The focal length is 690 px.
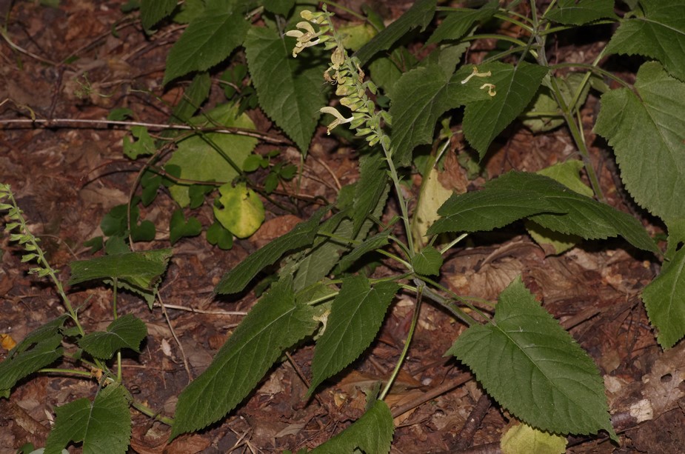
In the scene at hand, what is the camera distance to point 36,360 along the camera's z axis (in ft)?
8.63

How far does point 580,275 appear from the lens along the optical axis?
328 cm

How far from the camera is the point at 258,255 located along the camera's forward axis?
8.80 ft

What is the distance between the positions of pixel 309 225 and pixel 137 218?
52.8 inches

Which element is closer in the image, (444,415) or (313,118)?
(444,415)

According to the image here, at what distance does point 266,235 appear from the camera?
11.6 ft

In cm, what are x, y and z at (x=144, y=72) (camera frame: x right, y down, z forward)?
(-122, -95, 423)

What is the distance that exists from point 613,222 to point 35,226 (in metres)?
2.82

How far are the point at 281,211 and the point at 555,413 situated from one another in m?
1.83

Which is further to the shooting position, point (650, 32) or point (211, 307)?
point (211, 307)

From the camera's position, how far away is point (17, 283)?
337cm

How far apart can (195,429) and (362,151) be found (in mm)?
1703

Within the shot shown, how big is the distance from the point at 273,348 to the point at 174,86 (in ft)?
7.29

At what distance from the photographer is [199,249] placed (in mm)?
3520

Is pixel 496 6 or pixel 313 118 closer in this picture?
pixel 496 6

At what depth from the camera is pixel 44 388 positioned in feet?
9.90

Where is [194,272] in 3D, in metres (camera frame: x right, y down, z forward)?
(-0.74, 0.23, 3.45)

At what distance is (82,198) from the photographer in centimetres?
372

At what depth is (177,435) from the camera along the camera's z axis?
250 cm

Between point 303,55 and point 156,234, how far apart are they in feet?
3.94

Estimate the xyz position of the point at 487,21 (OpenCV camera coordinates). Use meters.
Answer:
(0.79, -1.11, 3.72)
